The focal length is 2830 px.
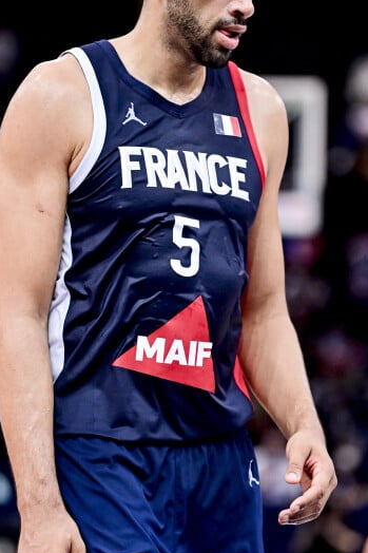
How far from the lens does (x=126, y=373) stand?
6286 millimetres

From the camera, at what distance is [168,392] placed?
6349 mm

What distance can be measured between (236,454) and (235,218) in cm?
55

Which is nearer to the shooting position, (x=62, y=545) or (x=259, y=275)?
(x=62, y=545)

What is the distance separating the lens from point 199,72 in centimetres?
693

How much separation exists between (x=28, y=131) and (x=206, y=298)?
0.57 meters

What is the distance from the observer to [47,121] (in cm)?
625

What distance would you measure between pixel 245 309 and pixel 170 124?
0.69m

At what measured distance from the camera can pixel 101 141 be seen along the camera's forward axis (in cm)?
638

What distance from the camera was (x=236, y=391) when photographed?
6.70 metres

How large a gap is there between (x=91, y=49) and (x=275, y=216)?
712 millimetres

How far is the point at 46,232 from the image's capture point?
6.25 metres

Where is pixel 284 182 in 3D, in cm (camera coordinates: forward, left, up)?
(3027, -107, 101)

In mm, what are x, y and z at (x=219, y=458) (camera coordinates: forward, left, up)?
(6492, -82, -416)

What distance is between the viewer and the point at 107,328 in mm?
6292

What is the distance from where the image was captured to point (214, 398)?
255 inches

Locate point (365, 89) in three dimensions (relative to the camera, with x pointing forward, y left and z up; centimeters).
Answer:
(3106, -199, 205)

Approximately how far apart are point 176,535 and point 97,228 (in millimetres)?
713

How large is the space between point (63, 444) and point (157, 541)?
306 mm
